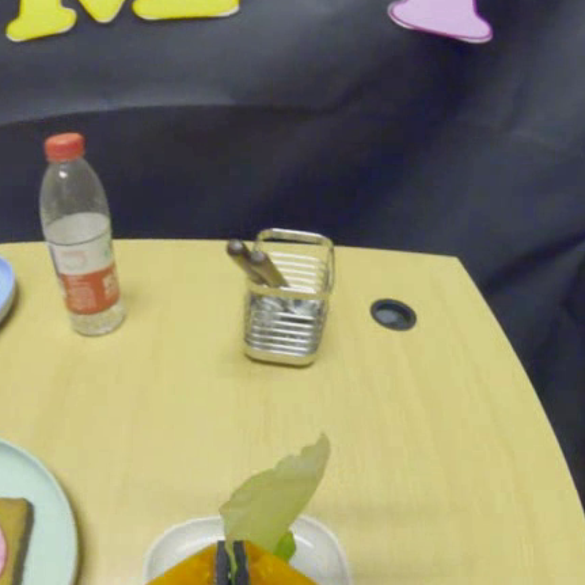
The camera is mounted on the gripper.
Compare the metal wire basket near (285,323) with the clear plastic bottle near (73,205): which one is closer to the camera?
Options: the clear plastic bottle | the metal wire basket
the clear plastic bottle
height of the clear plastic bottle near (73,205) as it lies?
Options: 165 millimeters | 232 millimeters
232 millimeters
